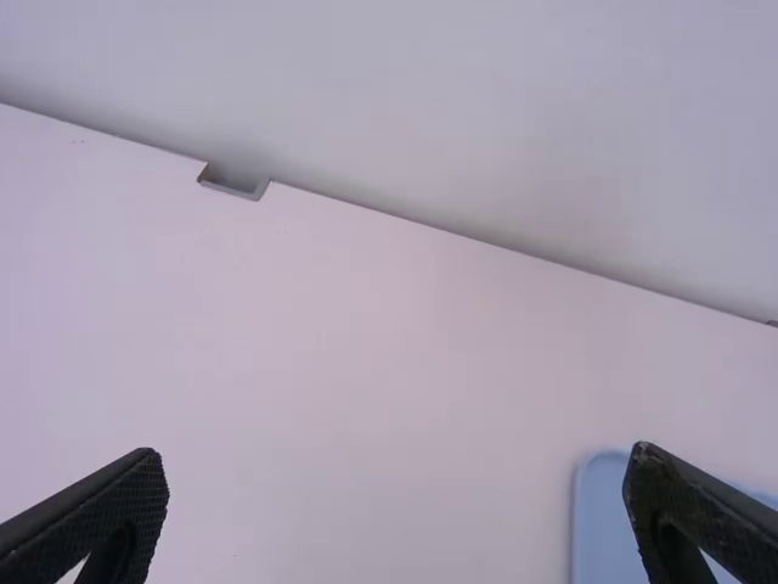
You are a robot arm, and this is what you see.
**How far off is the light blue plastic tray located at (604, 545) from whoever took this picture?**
32.7 cm

